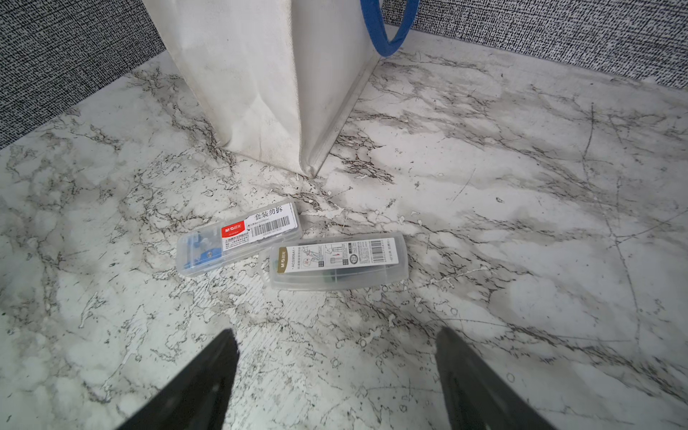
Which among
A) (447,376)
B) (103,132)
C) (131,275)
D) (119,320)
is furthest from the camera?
(103,132)

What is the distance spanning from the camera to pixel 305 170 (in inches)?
11.36

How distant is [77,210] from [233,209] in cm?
20.5

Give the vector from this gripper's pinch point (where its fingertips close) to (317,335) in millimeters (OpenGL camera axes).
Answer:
(-16, -51, -113)

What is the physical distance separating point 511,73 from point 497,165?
0.608ft

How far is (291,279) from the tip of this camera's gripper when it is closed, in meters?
0.13

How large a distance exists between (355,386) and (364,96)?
1.123ft

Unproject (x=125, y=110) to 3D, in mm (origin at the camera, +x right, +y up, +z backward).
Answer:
(-353, 153, -403)

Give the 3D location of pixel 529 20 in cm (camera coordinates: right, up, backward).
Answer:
(30.3, 27.2, -37.3)

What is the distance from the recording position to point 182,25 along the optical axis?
220 mm

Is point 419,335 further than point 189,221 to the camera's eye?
No

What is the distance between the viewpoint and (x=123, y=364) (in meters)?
0.21

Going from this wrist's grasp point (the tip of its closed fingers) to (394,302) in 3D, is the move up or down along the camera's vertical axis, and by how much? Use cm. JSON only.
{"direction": "down", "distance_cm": 2.8}

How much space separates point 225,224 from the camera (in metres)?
0.25

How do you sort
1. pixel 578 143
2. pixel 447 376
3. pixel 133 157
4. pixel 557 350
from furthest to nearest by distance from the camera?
pixel 133 157
pixel 578 143
pixel 557 350
pixel 447 376

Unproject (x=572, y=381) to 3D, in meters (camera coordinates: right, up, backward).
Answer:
(0.176, -0.120, -0.178)

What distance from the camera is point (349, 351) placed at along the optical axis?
19.9 centimetres

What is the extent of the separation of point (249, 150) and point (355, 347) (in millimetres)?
247

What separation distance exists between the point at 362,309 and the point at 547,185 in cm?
24.0

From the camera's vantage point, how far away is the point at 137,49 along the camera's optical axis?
0.52 meters

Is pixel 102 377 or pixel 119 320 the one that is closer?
pixel 102 377

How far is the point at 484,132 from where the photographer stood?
1.022 ft

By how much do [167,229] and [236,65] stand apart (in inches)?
7.31

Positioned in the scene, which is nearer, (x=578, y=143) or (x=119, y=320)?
(x=119, y=320)

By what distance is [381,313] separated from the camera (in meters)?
0.21

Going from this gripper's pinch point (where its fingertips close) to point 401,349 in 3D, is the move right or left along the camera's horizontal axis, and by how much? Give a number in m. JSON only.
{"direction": "right", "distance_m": 0.054}

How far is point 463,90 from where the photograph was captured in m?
0.35
